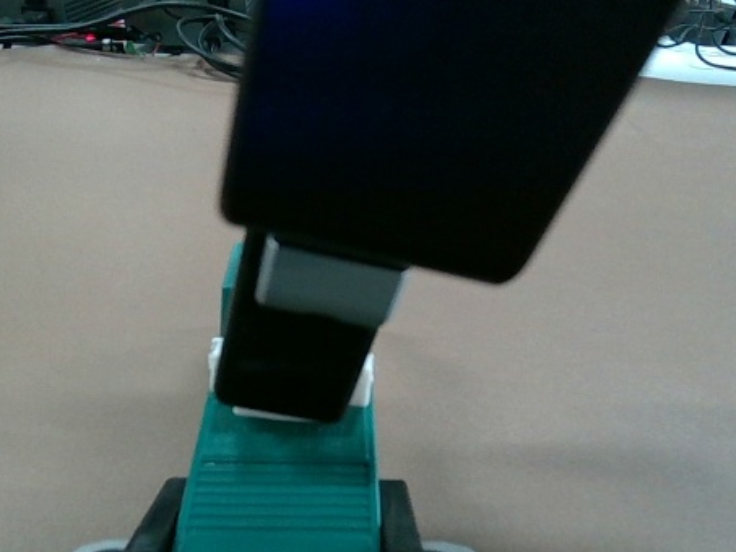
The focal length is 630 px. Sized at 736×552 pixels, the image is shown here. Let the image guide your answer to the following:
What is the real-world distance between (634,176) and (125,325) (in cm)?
30.5

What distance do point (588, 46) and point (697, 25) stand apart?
814mm

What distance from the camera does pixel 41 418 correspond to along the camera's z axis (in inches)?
7.47

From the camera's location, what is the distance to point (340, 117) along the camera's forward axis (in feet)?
0.285

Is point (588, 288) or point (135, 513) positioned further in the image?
point (588, 288)

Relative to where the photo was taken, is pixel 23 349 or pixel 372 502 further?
pixel 23 349

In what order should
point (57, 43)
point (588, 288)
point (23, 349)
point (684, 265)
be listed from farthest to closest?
point (57, 43), point (684, 265), point (588, 288), point (23, 349)

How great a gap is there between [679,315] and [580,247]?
59mm

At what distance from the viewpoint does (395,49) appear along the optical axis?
0.081 metres

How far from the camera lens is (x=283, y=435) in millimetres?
148

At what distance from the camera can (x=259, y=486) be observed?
135mm

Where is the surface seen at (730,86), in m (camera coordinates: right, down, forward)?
(0.324, -0.169, 0.586)

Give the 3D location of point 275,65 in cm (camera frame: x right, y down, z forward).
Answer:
(-1.2, -2.7, 8.3)

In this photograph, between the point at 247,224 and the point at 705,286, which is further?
the point at 705,286

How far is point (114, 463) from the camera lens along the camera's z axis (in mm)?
177

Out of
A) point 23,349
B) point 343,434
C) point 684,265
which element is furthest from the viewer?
point 684,265

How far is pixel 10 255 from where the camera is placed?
10.63 inches

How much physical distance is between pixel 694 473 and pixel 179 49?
1.828 feet

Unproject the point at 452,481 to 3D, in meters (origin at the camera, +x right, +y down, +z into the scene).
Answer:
(0.024, 0.059, 0.179)

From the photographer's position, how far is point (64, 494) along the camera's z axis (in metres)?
0.166

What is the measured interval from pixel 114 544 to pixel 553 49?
14.4cm

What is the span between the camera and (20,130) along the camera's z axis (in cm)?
40.1

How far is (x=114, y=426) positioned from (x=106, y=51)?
493 millimetres
